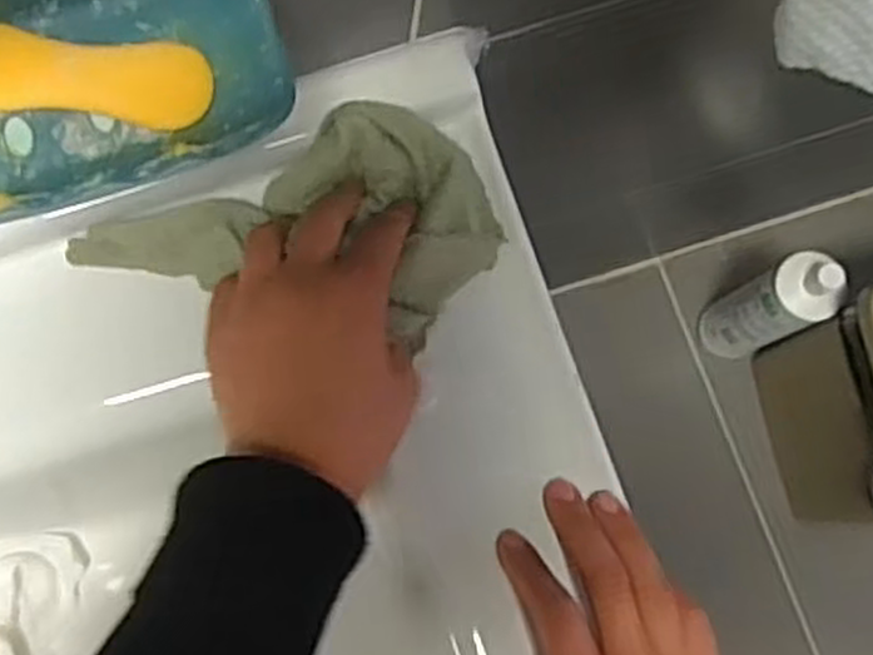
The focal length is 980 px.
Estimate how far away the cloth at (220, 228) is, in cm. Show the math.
Edges: (66, 245), (427, 336)
Physical size ≈ 16.9 cm
Apparent size = √((427 - 66)² + (336 - 245)²) = 372 px
Distance from the camera = focal length · physical size / apparent size = 980 · 16.9 / 372 = 44.5 cm
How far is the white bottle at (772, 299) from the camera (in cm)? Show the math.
Edges: (699, 341), (846, 270)
Physical size ≈ 18.7 cm
Apparent size = √((846 - 699)² + (341 - 270)²) = 163 px
Distance from the camera = focal length · physical size / apparent size = 980 · 18.7 / 163 = 112.4 cm
